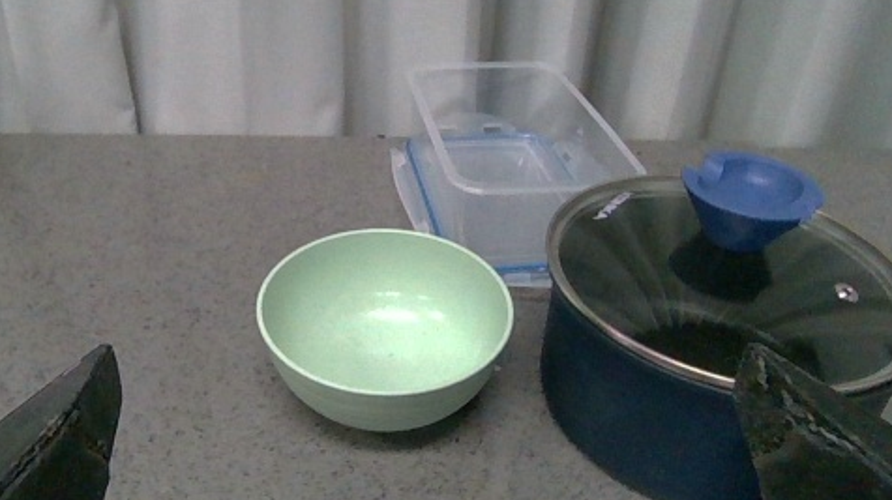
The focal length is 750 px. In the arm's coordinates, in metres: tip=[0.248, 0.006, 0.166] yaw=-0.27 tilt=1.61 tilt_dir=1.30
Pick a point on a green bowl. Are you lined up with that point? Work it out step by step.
Green bowl: pixel (388, 324)
Going straight down, the gripper lands: below the image
Error right in the image: about 0.007 m
Error up in the image: about 0.288 m
Image right, in the arm's axes = (cos(yaw), sin(yaw)) = (cos(-0.27), sin(-0.27)) = (0.964, -0.267)
Image up, in the arm's axes = (-sin(yaw), cos(yaw)) = (0.267, 0.964)
Move = error right * image right + error up * image up = 0.007 * (0.964, -0.267) + 0.288 * (0.267, 0.964) = (0.084, 0.276) m
Target = tip + move = (0.248, 0.006) + (0.084, 0.276) = (0.332, 0.282) m
Distance to move = sqrt(0.084^2 + 0.276^2) = 0.288 m
Lined up (within 0.02 m)? 0.288 >= 0.02, so no
